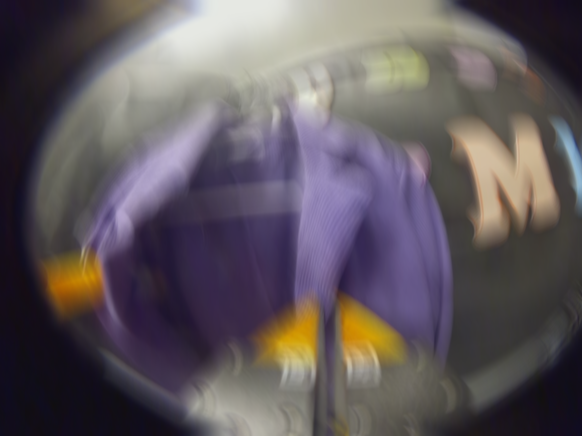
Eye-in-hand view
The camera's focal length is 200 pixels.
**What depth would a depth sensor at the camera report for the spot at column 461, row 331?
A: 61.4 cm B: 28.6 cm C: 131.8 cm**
B

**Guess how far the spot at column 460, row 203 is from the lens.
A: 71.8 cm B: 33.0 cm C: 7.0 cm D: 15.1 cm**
B

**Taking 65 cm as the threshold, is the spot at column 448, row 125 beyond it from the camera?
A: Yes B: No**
B

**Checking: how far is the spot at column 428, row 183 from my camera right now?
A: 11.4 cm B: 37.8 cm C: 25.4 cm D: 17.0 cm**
B

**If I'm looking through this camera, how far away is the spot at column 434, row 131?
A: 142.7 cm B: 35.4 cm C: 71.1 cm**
B

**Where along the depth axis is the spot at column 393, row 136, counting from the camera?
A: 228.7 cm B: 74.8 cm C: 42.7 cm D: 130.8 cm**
C

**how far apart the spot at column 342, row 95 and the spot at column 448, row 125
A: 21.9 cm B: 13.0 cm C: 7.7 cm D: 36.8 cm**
D

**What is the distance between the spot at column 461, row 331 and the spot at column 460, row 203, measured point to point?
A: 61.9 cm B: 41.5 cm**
B

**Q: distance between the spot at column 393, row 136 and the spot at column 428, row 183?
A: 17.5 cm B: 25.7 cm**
A

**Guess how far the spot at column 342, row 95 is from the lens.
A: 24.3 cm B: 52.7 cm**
B

